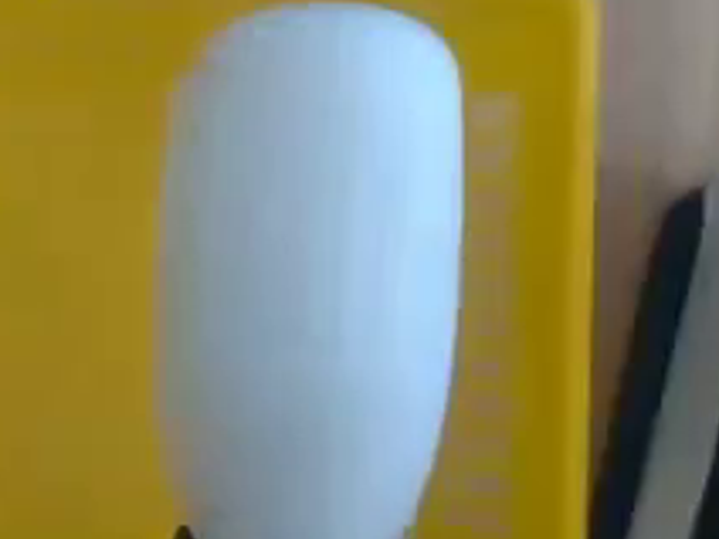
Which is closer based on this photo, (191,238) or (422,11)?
(191,238)

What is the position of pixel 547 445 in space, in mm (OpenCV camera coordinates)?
(30, 29, 184)

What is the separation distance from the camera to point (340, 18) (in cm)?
9.5

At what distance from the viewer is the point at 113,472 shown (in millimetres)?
188

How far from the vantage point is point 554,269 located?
18.2cm

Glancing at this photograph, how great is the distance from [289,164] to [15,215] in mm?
100

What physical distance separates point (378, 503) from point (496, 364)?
0.339ft

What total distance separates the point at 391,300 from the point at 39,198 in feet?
0.35

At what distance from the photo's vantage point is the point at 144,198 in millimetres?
192

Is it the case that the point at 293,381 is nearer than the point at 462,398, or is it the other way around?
the point at 293,381

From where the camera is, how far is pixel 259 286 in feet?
0.29

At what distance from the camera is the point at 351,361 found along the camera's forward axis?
0.293 feet

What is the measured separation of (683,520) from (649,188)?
8.1 centimetres

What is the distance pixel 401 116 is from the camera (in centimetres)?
9.4

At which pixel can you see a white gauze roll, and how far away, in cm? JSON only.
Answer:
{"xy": [310, 276], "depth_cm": 9.0}

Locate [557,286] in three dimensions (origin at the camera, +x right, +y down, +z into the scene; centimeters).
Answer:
(3.1, 0.3, 18.2)

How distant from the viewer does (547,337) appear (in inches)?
7.20

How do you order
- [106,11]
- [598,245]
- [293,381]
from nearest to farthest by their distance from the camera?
[293,381] → [106,11] → [598,245]
